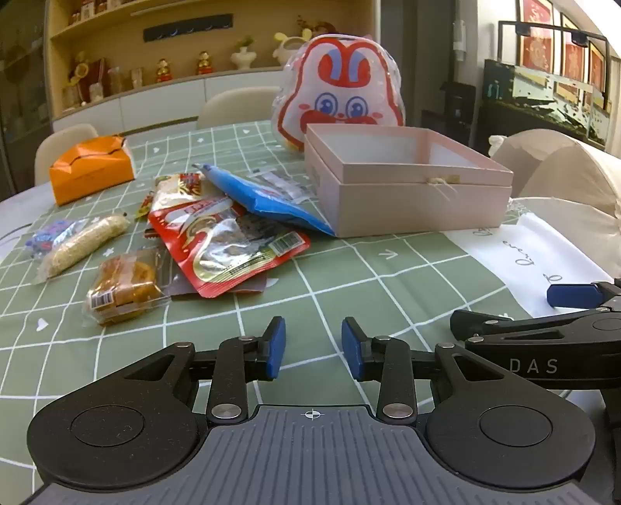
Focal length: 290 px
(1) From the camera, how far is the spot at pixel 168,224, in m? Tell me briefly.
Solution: From the lens, the spot at pixel 168,224 is about 0.23 m away.
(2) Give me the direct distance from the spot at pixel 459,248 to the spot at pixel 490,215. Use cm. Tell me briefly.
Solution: From the spot at pixel 459,248 to the spot at pixel 490,215 it is 7 cm.
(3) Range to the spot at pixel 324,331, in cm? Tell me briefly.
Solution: Along the camera's viewing axis, the spot at pixel 324,331 is 17 cm out.
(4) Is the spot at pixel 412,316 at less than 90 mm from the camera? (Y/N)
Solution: N.
